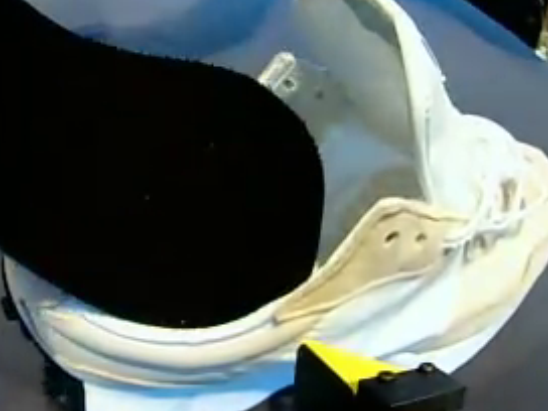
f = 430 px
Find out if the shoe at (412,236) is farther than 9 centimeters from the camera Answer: yes
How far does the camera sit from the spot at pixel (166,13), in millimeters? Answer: 463 millimeters
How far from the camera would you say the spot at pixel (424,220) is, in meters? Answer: 0.118 meters
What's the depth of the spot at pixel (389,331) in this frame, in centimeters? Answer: 14.5 centimeters
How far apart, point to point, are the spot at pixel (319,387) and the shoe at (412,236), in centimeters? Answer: 5.0 centimeters
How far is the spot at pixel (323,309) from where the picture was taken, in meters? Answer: 0.124 meters
